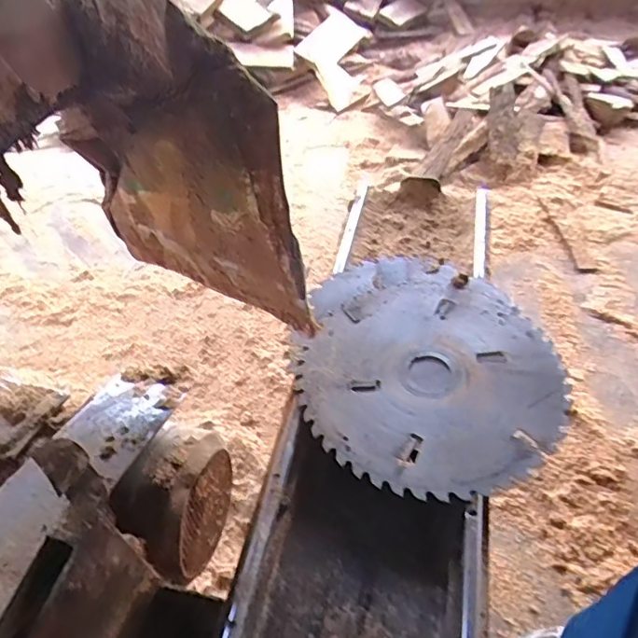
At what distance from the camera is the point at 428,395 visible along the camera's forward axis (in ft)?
2.816

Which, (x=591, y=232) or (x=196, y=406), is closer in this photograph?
(x=196, y=406)

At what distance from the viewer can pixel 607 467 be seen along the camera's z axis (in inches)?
60.07

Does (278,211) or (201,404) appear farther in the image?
(201,404)

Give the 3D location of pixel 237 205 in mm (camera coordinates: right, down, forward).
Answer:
(-125, -174, 805)

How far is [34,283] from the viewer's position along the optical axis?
2.441m

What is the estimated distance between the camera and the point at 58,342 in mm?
2107

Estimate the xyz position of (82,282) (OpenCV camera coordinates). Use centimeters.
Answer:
(-108.5, -16.9, 240.3)

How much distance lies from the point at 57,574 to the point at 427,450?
20.03 inches

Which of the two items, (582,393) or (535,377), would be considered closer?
(535,377)

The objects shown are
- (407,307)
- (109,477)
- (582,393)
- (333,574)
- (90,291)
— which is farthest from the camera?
(90,291)

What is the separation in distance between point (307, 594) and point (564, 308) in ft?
5.618

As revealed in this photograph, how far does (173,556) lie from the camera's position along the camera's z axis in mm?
966

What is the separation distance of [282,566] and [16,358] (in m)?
1.755

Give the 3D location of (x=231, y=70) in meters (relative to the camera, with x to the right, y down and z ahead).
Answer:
(-0.107, -0.304, 0.641)

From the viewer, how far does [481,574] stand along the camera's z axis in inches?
26.68

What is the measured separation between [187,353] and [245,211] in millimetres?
1314

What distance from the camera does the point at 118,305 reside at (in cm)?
228.5

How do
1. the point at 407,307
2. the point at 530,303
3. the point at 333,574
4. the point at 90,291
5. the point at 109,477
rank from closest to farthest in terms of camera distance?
the point at 333,574 → the point at 109,477 → the point at 407,307 → the point at 530,303 → the point at 90,291

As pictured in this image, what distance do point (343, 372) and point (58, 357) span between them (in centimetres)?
155.5

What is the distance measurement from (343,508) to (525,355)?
404 millimetres

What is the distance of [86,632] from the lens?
25.43 inches
